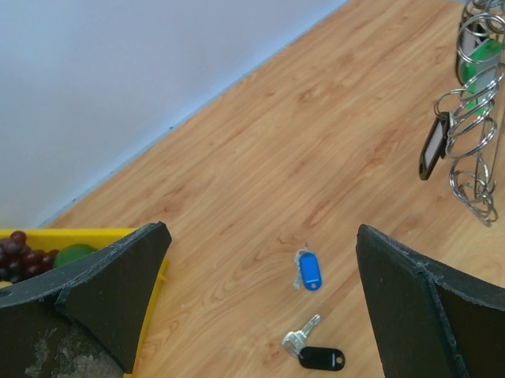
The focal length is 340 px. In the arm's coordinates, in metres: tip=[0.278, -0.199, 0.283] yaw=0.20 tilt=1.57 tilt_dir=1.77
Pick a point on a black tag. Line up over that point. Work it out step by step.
Black tag: pixel (320, 358)
Spot straight below the gripper: (331, 366)
Error right in the image ≈ -0.010 m
Error up in the image ≈ 0.008 m
Image right, in the arm's axes = (cos(yaw), sin(yaw)) = (cos(0.20), sin(0.20)) = (0.980, 0.199)
Image up, in the arm's axes = (-sin(yaw), cos(yaw)) = (-0.199, 0.980)
Move = error right × image right + error up × image up = -0.010 × (0.980, 0.199) + 0.008 × (-0.199, 0.980) = (-0.011, 0.006) m
Target = tip + move = (0.278, -0.199) + (-0.011, 0.006) = (0.267, -0.193) m
Length of the move = √((-0.011)² + 0.006²) = 0.013 m
Lined up before moving (within 0.02 m)? 0.013 < 0.02, so yes
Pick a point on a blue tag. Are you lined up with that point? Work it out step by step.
Blue tag: pixel (309, 267)
Spot straight below the gripper: (331, 366)
Error right in the image ≈ -0.012 m
Error up in the image ≈ 0.111 m
Image right, in the arm's axes = (cos(yaw), sin(yaw)) = (cos(0.20), sin(0.20)) = (0.980, 0.199)
Image up, in the arm's axes = (-sin(yaw), cos(yaw)) = (-0.199, 0.980)
Move = error right × image right + error up × image up = -0.012 × (0.980, 0.199) + 0.111 × (-0.199, 0.980) = (-0.034, 0.106) m
Target = tip + move = (0.278, -0.199) + (-0.034, 0.106) = (0.244, -0.093) m
Length of the move = √((-0.034)² + 0.106²) = 0.111 m
Lined up (within 0.02 m)? 0.111 ≥ 0.02, so no
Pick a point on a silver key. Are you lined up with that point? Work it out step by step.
Silver key: pixel (295, 338)
Spot straight below the gripper: (331, 366)
Error right in the image ≈ -0.036 m
Error up in the image ≈ 0.031 m
Image right, in the arm's axes = (cos(yaw), sin(yaw)) = (cos(0.20), sin(0.20)) = (0.980, 0.199)
Image up, in the arm's axes = (-sin(yaw), cos(yaw)) = (-0.199, 0.980)
Move = error right × image right + error up × image up = -0.036 × (0.980, 0.199) + 0.031 × (-0.199, 0.980) = (-0.041, 0.023) m
Target = tip + move = (0.278, -0.199) + (-0.041, 0.023) = (0.237, -0.176) m
Length of the move = √((-0.041)² + 0.023²) = 0.047 m
Lined up (within 0.02 m)? 0.047 ≥ 0.02, so no
